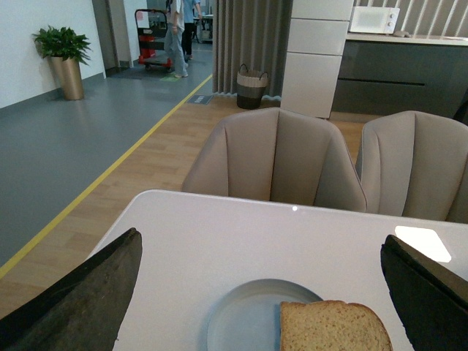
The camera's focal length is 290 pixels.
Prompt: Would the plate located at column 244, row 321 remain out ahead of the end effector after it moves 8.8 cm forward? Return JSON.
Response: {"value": true}

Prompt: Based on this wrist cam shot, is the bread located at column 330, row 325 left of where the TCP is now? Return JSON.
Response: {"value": false}

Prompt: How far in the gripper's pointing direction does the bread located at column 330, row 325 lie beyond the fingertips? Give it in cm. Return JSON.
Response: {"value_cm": 16.6}

